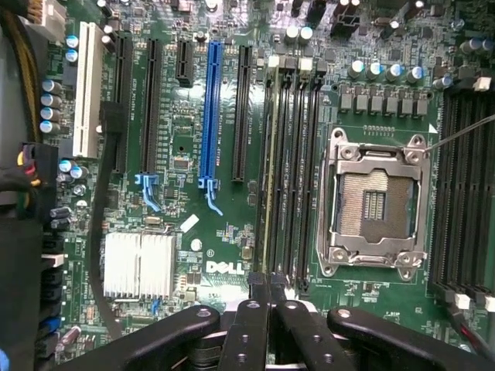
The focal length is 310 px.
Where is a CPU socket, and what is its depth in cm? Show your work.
Position in the image: (375, 185)
Opposite edges: (370, 266), (376, 145)
Size in pixels = sqrt((376 - 370)**2 + (266 - 145)**2) = 121 px
Physical size ~ 8.3 cm
Distance from the camera = focal length * physical size / size in pixels = 310 * 8.3 / 121 = 21.3 cm
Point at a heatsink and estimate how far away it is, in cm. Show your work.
Position in the image: (138, 270)
Opposite edges: (104, 264), (172, 267)
Size in pixels = sqrt((172 - 104)**2 + (267 - 264)**2) = 68 px
Physical size ~ 4.5 cm
Distance from the camera = focal length * physical size / size in pixels = 310 * 4.5 / 68 = 20.5 cm
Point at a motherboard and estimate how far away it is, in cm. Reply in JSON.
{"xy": [277, 123], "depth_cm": 20.8}
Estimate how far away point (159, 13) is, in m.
0.207
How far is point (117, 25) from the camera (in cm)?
20.5
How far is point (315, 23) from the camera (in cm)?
20.9
